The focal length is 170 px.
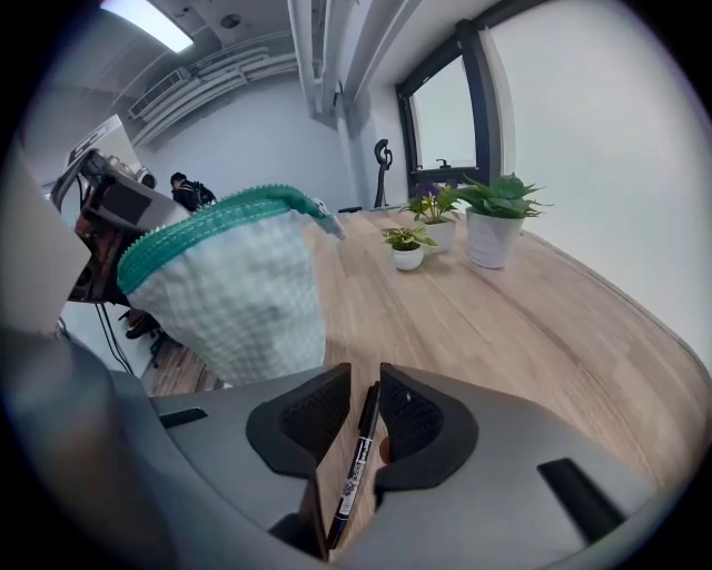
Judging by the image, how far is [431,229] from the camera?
1.007ft

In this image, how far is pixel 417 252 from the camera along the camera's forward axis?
0.28 m

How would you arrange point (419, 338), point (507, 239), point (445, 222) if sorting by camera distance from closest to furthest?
1. point (419, 338)
2. point (507, 239)
3. point (445, 222)

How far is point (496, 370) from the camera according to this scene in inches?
4.93

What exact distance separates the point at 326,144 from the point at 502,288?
2.67 metres

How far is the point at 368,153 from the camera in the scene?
5.224 ft

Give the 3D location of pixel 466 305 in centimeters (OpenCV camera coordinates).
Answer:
(14.1, 3.2, 20.5)

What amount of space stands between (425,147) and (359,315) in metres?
1.58

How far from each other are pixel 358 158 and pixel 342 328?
228.5 centimetres

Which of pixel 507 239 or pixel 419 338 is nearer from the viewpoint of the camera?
pixel 419 338

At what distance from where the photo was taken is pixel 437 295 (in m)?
0.23

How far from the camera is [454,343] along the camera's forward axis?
0.536 ft

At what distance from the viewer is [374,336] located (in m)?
0.19

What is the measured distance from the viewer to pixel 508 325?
0.528ft

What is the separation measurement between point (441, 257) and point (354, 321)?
0.738 ft

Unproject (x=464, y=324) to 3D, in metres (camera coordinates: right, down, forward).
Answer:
(0.123, 0.051, 0.181)

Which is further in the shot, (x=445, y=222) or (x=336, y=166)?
(x=336, y=166)

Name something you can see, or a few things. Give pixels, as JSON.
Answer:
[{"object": "pen", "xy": [358, 457]}, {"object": "pouch", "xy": [239, 300]}]
